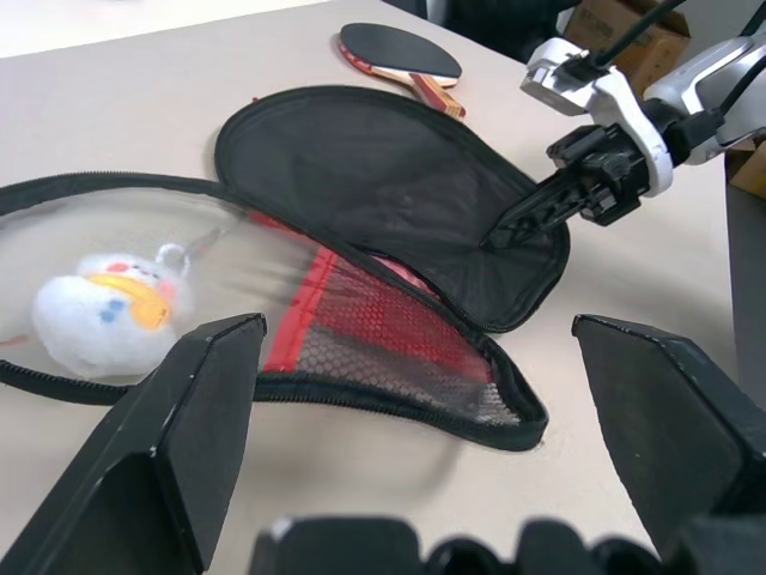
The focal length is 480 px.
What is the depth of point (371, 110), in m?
0.432
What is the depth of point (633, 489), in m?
0.081
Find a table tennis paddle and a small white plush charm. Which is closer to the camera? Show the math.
Table tennis paddle: at (389, 53), depth ~ 56.6 cm
Small white plush charm: at (104, 320), depth ~ 18.1 cm
Depths: 18.1 < 56.6
Answer: small white plush charm
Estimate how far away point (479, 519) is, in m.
0.208
